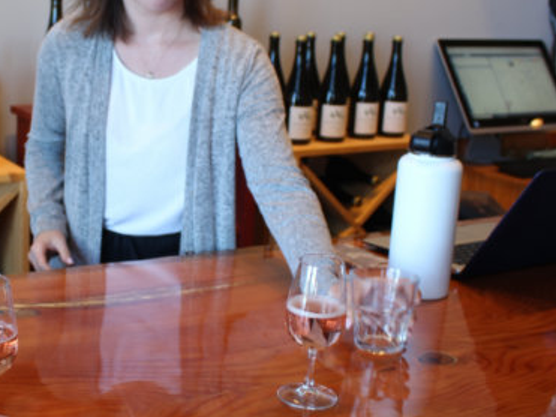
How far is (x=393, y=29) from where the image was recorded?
3.54 meters

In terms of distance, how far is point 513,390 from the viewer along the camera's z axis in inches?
44.6

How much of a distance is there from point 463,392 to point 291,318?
0.23m

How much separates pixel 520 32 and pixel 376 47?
80cm

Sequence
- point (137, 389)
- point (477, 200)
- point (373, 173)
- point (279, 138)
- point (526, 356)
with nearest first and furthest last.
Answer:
point (137, 389) → point (526, 356) → point (279, 138) → point (477, 200) → point (373, 173)

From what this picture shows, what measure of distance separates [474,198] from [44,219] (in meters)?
1.31

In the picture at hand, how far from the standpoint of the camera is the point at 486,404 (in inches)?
42.8

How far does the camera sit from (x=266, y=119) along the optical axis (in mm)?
1729

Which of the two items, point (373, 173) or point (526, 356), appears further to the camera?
point (373, 173)

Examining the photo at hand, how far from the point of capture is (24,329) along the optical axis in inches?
45.9

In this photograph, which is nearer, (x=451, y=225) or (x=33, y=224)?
(x=451, y=225)

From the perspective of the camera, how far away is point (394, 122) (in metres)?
3.27

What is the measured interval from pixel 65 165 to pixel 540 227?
3.10ft

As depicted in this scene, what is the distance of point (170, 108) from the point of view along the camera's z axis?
5.86 ft

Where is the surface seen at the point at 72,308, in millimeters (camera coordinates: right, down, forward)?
(-295, 144, 1261)

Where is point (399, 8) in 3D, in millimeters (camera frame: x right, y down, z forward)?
(460, -772, 3544)

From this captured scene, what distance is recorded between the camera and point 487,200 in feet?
8.65

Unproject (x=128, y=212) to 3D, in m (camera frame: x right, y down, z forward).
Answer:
(-0.31, 0.01, 1.83)

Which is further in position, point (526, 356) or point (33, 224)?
point (33, 224)

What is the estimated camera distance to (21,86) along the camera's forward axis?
2727mm

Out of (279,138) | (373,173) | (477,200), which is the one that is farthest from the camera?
(373,173)

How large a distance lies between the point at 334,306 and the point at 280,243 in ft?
1.57

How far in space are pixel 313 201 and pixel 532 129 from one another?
7.57 feet
